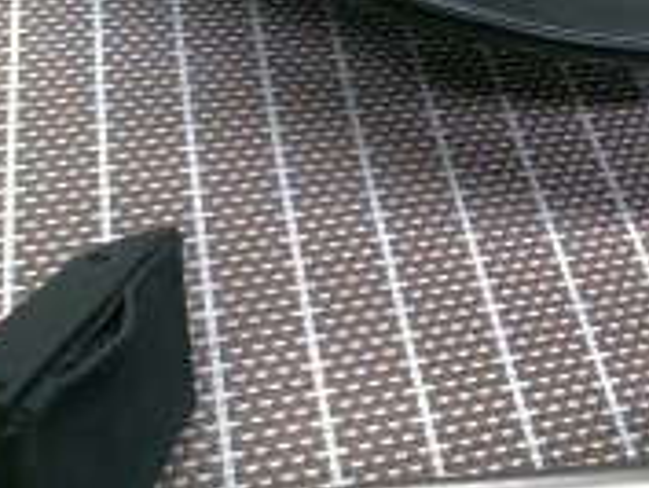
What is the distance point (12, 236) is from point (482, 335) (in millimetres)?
66

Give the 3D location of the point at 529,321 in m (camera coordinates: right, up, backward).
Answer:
(0.029, -0.011, -0.110)

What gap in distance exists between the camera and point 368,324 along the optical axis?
0.110m

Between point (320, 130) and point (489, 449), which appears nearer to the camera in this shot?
point (489, 449)

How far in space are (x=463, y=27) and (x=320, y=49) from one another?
3.8 centimetres

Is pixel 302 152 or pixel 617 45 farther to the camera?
pixel 302 152

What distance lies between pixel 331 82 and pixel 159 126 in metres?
0.028

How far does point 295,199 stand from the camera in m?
0.120

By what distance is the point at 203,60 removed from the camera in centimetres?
13.4

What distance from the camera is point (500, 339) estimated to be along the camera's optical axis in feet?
0.358

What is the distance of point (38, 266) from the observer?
0.114 m

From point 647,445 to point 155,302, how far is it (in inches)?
2.58

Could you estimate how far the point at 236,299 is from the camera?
11.2 cm

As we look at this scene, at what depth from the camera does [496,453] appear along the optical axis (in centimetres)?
10.1

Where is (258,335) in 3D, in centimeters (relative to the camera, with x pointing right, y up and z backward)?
(-0.8, -1.2, -10.9)

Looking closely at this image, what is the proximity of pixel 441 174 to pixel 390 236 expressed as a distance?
14 millimetres

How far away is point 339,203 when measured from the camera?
0.120 meters

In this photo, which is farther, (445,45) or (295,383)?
(445,45)

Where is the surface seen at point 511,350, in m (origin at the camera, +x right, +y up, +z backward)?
(0.026, -0.015, -0.108)

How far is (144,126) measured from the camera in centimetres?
12.6

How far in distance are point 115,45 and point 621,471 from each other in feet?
0.331
